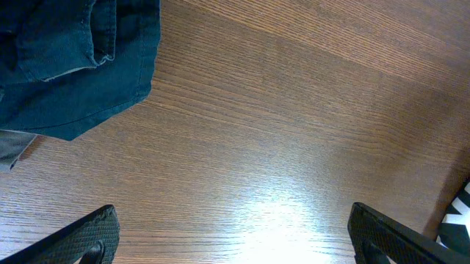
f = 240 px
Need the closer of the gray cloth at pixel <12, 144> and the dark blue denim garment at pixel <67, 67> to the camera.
the dark blue denim garment
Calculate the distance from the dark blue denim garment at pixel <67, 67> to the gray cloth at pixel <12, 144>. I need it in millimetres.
roughly 129 millimeters
